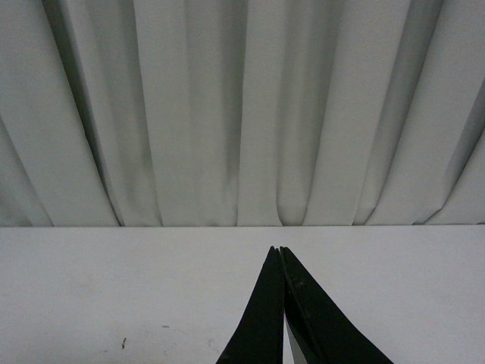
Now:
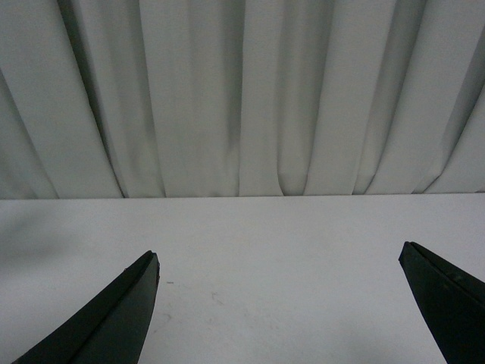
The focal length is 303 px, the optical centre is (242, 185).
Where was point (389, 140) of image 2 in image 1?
[390, 175]
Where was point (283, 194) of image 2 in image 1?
[282, 224]
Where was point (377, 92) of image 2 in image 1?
[379, 128]
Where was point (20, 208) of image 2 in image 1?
[12, 237]
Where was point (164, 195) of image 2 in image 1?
[161, 224]
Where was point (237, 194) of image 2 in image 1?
[235, 224]
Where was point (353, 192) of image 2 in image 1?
[353, 223]
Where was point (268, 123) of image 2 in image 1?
[268, 158]
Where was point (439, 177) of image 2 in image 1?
[440, 209]
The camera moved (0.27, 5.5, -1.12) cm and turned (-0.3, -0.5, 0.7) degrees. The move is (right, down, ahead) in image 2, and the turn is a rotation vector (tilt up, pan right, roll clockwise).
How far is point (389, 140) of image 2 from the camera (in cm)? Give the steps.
Same point in image 1: (390, 175)
Lens distortion: small
Corrected for the turn = (390, 175) rotated by (0.3, 0.5, -0.7) degrees = (393, 172)
Parallax in y = 172 - 140 = 32 px
Pixels from centre = 172 - 185 = -13 px
Depth = (focal length · move down - pixels from centre · move ahead) / parallax = (303 · 5.5 - (-13) · (-1.12)) / 32 = (1666.5 - 14.56) / 32 = 1651.94 / 32 = 51.6 cm
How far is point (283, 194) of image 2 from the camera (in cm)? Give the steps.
Same point in image 1: (282, 224)
Lens distortion: small
Corrected for the turn = (282, 224) rotated by (0.3, 0.5, -0.7) degrees = (285, 222)
Parallax in y = 222 - 194 = 28 px
Pixels from centre = 222 - 185 = 37 px
Depth = (focal length · move down - pixels from centre · move ahead) / parallax = (303 · 5.5 - 37 · (-1.12)) / 28 = (1666.5 - (-41.44)) / 28 = 1707.94 / 28 = 61.0 cm
